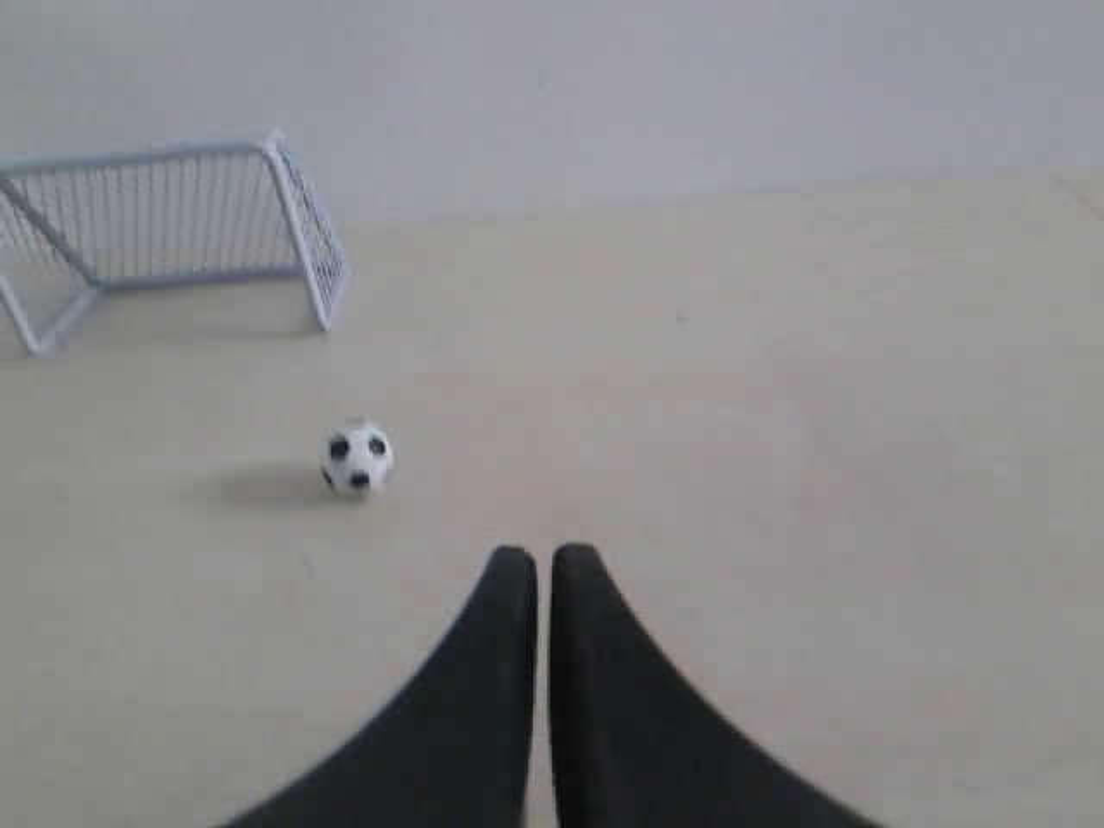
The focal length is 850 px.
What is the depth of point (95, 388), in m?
0.55
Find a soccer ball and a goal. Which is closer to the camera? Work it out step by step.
Soccer ball: at (357, 456), depth ≈ 41.5 cm
Goal: at (166, 233), depth ≈ 65.1 cm
Depths: 41.5 < 65.1
Closer to the camera: soccer ball
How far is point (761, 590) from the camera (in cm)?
36.4
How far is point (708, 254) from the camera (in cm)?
61.2
